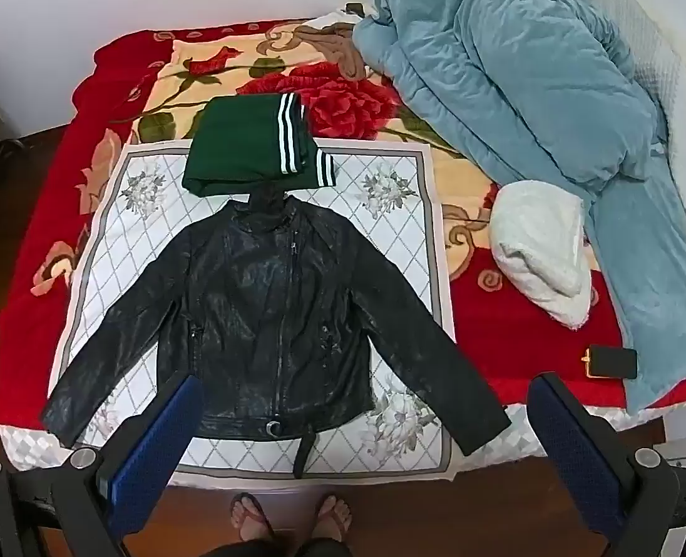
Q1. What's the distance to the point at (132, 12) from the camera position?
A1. The depth is 40.7 in.

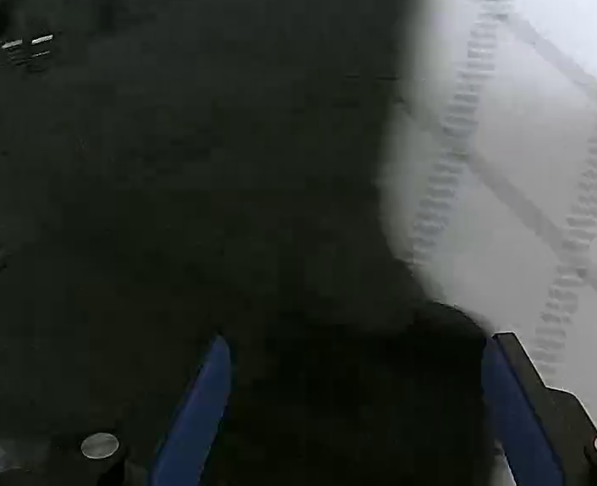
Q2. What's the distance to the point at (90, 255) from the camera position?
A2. The depth is 5.7 in.

